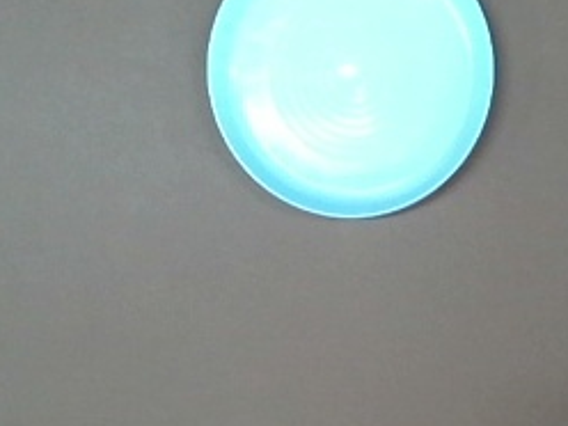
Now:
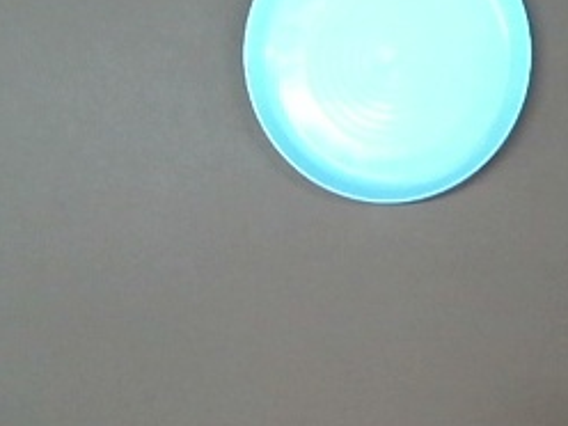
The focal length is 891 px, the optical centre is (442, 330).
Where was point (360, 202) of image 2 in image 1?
[329, 218]
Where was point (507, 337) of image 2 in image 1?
[481, 348]
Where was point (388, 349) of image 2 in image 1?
[362, 363]
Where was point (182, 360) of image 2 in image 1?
[157, 381]
